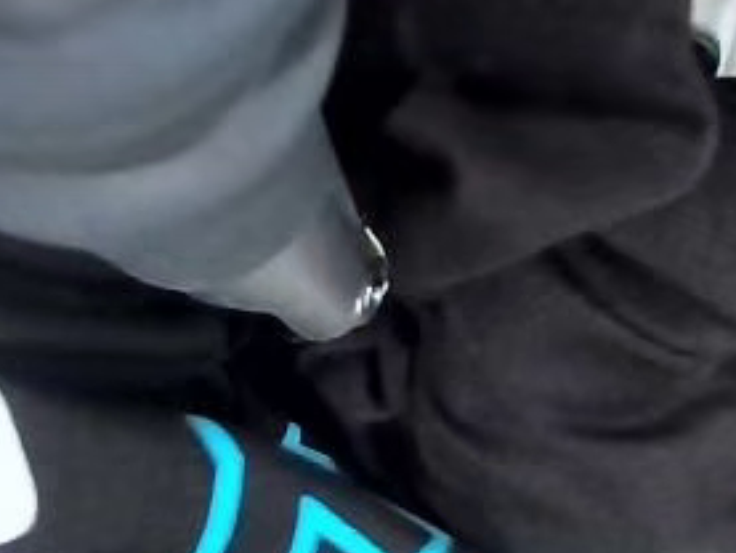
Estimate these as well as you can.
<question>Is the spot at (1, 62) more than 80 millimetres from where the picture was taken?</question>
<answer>no</answer>
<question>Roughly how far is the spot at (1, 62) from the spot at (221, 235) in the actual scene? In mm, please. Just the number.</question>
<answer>24</answer>
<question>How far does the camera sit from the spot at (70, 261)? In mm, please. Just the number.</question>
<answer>106</answer>
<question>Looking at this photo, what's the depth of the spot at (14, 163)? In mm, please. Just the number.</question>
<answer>76</answer>
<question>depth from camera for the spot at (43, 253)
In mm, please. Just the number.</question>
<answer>103</answer>
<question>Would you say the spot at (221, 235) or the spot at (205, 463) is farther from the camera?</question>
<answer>spot at (205, 463)</answer>
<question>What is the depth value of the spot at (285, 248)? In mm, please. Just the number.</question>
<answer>91</answer>
